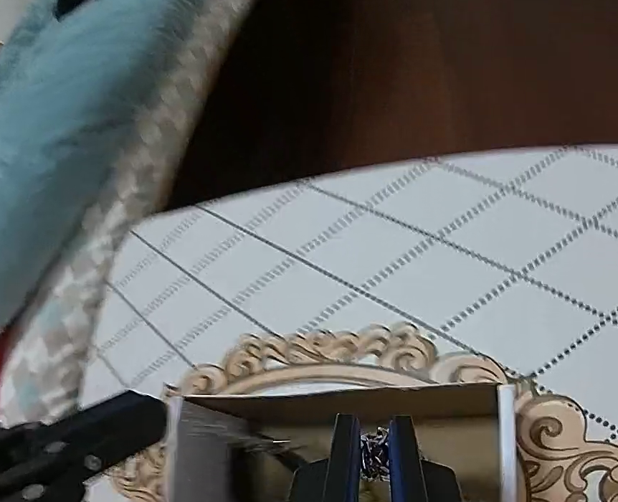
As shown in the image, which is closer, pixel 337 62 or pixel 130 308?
pixel 130 308

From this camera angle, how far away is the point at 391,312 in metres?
0.28

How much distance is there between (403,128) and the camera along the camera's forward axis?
97.2cm

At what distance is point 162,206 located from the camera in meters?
0.57

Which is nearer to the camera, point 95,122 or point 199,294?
point 199,294

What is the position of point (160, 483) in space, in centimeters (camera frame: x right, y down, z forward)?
(-12.1, 17.3, 29.4)

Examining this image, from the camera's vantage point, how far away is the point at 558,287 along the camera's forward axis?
236 millimetres

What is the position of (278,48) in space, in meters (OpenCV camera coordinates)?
(-0.120, -0.685, 1.383)

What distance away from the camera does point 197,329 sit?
34.6 cm

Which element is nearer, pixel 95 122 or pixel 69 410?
pixel 69 410

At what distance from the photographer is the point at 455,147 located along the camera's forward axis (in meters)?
0.89

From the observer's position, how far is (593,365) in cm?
20.4

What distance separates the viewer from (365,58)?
1162mm

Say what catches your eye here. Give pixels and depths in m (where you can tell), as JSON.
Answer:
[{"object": "silver chain", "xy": [375, 460]}, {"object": "box", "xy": [506, 445], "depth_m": 0.149}]

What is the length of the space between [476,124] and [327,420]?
0.83 metres

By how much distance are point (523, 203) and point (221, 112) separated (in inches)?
47.03

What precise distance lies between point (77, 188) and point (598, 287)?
519 mm

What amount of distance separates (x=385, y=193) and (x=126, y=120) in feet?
1.29
